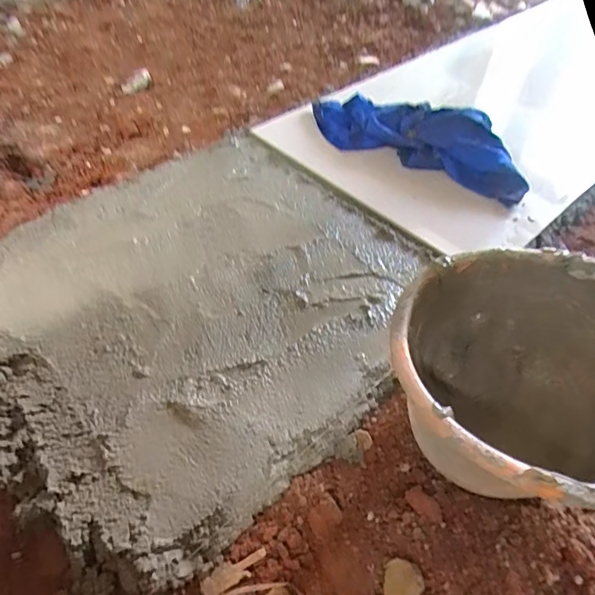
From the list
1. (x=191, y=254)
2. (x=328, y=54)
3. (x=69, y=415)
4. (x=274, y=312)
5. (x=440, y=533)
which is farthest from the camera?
(x=328, y=54)

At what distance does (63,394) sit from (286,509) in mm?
316

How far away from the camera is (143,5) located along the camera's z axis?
1303mm

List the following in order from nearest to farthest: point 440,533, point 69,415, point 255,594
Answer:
point 255,594 < point 440,533 < point 69,415

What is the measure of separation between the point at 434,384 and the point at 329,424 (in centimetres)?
14.5

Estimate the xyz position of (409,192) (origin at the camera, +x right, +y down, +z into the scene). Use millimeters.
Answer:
(227, -213, 922)

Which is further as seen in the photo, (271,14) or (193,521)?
(271,14)

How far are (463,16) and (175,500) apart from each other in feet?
5.717

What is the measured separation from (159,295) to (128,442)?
24.2 centimetres

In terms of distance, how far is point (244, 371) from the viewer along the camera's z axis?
610mm

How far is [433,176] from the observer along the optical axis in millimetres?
916

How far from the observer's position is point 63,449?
0.530 metres

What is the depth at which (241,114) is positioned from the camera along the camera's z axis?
108.6cm

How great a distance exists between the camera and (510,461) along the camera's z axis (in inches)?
14.69

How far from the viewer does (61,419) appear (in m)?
0.555

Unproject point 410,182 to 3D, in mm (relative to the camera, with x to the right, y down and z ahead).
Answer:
(231, -235, 926)

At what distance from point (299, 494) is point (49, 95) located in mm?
1143

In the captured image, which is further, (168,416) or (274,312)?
(274,312)

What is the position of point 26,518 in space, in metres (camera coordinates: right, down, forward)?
(-0.293, 0.238, 0.491)

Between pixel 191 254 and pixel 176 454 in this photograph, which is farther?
pixel 191 254

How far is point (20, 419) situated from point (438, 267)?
0.526 meters

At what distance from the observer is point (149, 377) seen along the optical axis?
597mm

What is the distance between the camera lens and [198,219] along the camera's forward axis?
79.5 cm
